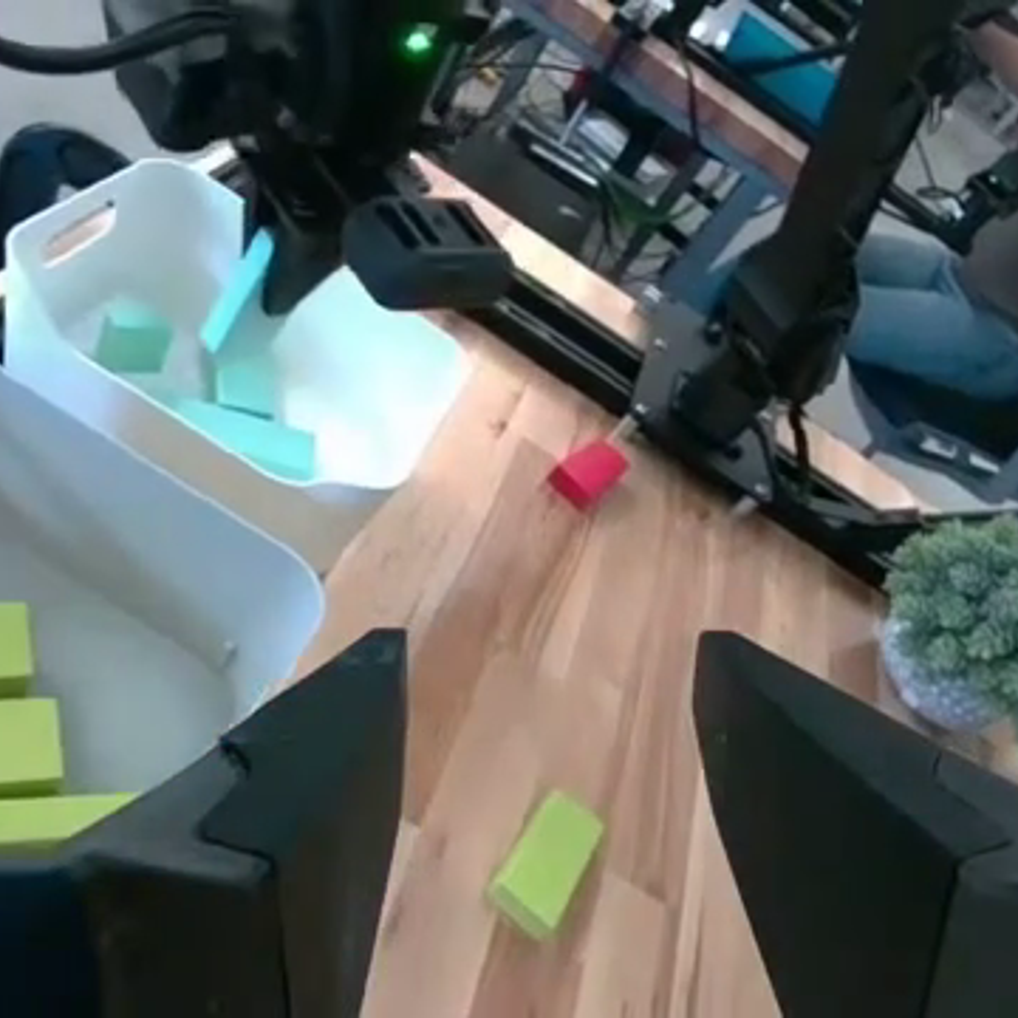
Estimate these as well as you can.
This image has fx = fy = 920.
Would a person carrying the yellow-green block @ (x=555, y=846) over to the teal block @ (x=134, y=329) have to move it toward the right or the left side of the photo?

left

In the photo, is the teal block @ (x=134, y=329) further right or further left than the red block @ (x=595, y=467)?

left

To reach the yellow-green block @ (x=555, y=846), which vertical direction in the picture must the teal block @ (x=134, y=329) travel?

down

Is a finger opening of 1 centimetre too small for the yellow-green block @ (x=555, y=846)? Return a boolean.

true

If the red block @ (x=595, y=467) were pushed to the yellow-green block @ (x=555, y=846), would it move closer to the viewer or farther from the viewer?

closer

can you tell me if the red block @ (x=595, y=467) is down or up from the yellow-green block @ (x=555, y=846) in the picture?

up

